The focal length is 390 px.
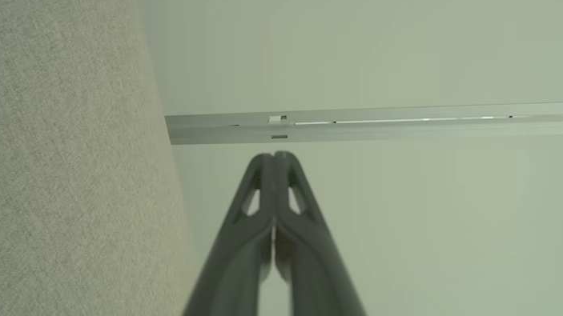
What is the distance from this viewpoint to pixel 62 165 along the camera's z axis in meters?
0.230

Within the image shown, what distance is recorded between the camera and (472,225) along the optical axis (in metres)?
0.974

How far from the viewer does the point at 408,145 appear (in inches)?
33.36

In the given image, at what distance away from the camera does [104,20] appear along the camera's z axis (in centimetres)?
28.8

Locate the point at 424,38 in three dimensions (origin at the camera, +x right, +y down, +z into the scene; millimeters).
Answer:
(260, -218, 710)

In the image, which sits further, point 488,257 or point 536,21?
point 488,257

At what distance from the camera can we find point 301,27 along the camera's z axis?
697 mm

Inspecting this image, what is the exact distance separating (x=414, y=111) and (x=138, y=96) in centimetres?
59.7

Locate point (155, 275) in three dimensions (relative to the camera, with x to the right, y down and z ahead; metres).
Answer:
(-0.124, 0.116, 0.385)

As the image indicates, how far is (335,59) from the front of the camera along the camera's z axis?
0.735m

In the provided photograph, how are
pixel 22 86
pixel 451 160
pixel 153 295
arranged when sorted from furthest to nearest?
pixel 451 160
pixel 153 295
pixel 22 86

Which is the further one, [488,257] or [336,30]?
[488,257]

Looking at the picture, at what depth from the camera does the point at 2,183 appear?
18.2cm

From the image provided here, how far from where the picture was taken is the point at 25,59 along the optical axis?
0.197 meters

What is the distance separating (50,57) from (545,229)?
44.45 inches

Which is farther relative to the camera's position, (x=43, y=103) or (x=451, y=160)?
(x=451, y=160)

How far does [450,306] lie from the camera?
113.4 centimetres

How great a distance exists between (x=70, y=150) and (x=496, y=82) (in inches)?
30.39

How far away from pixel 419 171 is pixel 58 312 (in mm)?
795

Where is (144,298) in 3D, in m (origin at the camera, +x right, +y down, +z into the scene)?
(-0.124, 0.128, 0.354)

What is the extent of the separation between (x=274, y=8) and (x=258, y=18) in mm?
33

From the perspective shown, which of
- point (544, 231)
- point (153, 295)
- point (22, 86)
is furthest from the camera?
point (544, 231)

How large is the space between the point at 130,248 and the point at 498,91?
0.744 metres
